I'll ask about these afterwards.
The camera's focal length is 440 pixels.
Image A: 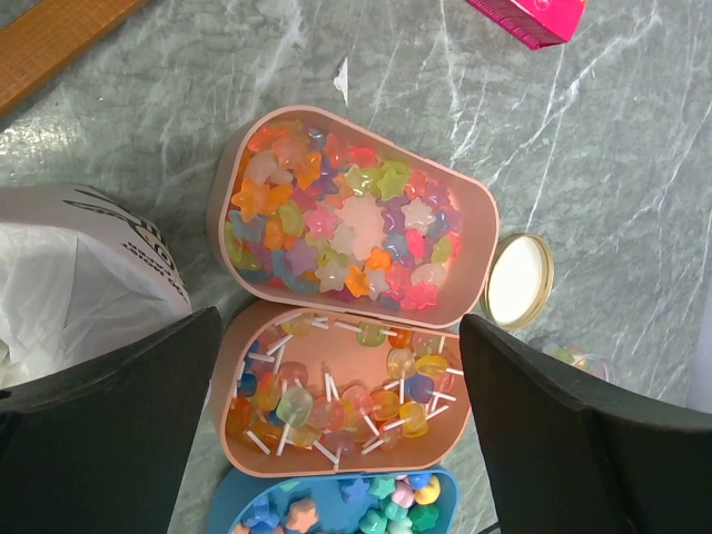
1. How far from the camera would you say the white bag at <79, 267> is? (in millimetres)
118
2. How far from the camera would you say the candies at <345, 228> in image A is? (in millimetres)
267
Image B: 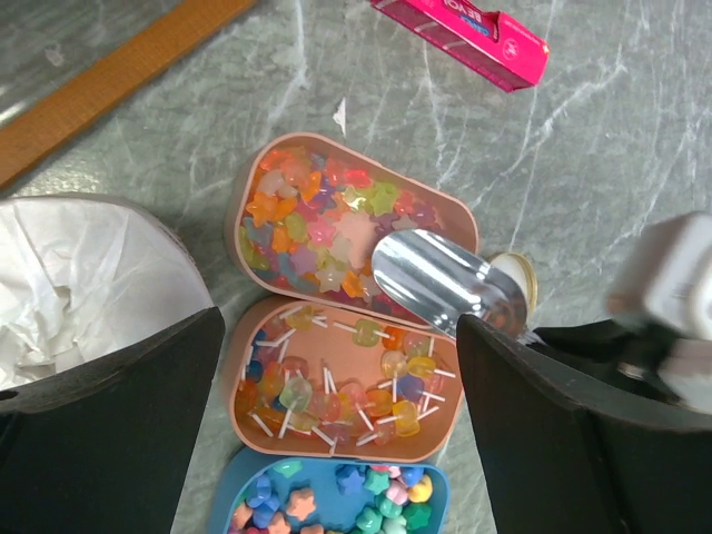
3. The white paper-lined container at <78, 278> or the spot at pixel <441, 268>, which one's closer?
white paper-lined container at <78, 278>
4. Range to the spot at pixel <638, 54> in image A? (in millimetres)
420
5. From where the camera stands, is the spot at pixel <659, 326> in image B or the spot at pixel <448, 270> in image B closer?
spot at pixel <659, 326> in image B
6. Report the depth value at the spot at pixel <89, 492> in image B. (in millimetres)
77
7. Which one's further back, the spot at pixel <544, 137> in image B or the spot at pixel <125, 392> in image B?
spot at pixel <544, 137> in image B
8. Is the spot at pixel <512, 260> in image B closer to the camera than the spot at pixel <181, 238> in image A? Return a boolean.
false
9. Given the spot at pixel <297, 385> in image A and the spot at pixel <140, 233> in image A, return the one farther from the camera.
spot at pixel <297, 385> in image A
